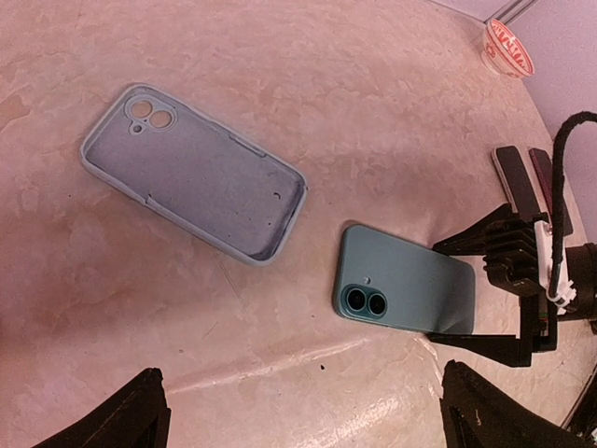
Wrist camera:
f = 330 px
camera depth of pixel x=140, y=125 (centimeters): 20.6
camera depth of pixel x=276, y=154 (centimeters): 24.2
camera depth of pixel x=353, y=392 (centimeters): 21.3
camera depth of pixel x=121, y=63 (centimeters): 21.3
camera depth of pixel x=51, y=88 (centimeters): 18.5
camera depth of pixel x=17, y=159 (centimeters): 16.5
